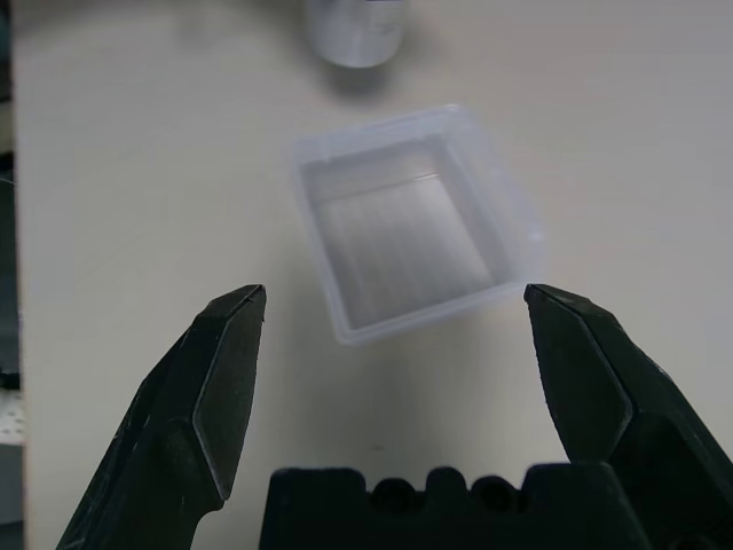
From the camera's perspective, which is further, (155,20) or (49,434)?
(155,20)

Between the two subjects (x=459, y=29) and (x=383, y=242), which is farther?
(x=459, y=29)

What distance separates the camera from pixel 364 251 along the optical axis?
23.8 centimetres

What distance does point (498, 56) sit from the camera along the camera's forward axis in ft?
1.09

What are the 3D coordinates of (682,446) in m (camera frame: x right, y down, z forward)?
(0.051, 0.027, 0.070)

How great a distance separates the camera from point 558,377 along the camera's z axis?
0.342ft

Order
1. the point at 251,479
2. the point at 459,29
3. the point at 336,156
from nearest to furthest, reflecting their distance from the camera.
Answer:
the point at 251,479 → the point at 336,156 → the point at 459,29

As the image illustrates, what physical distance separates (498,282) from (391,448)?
9.8 cm

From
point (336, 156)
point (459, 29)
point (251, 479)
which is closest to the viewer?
point (251, 479)

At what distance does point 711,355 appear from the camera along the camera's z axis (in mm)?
211

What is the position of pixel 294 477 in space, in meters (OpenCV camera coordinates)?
(-0.009, 0.028, 0.062)

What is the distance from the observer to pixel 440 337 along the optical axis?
217 millimetres

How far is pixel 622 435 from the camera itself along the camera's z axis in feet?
0.25

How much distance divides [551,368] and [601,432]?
0.03 m

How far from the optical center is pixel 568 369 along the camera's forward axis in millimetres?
100

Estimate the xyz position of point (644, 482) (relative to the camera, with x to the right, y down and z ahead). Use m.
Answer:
(0.049, 0.036, 0.077)

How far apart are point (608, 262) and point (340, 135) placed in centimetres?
16.0

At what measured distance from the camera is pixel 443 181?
26.5cm

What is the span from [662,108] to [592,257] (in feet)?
0.48

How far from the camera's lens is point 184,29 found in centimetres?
35.2

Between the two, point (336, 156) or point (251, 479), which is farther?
point (336, 156)

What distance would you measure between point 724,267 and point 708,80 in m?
0.17
